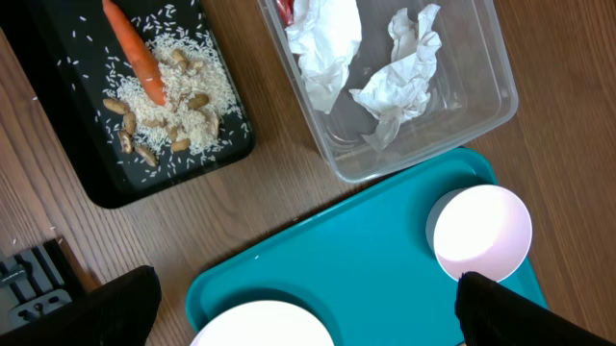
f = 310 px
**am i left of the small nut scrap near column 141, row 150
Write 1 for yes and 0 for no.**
0

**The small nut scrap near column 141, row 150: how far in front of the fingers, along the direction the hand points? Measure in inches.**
Roughly 10.0 in ahead of the tips.

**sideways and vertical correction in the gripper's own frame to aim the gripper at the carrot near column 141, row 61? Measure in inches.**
Move the gripper 6.8 in to the left and 1.4 in up.

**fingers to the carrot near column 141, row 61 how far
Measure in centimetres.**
I'd put it at 32.1 cm.

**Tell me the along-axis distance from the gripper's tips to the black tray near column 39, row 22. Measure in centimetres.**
Estimated 29.4 cm.

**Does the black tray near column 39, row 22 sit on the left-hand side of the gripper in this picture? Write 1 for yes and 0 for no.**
1

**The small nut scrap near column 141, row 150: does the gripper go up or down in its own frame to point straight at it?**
Go down.

